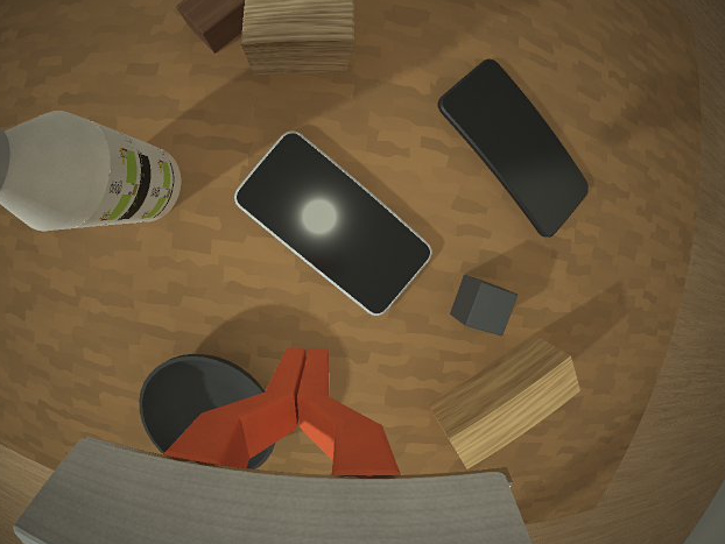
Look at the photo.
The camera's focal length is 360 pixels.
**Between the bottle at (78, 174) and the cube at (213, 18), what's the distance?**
Approx. 15.4 cm

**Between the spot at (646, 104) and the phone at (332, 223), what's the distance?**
Approx. 37.3 cm

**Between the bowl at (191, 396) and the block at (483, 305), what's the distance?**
Approx. 24.6 cm

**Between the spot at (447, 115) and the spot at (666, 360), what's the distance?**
Approx. 206.3 cm

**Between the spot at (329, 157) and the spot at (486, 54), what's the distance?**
Approx. 16.7 cm

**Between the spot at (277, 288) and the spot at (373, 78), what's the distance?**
Approx. 17.8 cm

